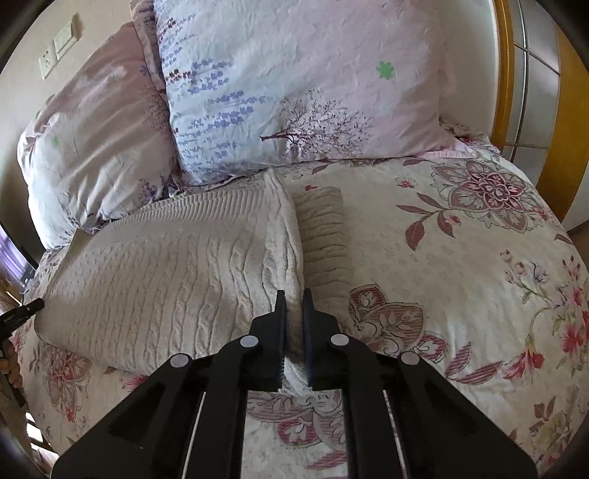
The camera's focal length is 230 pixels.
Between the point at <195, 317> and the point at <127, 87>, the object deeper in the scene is the point at <127, 87>.
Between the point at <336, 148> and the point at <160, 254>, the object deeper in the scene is the point at <336, 148>.
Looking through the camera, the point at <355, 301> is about 16.6 cm away.
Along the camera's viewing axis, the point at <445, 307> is 14.5 cm out.
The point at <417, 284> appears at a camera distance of 16.5 cm.
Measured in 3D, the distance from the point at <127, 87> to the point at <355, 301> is 41.5 cm.
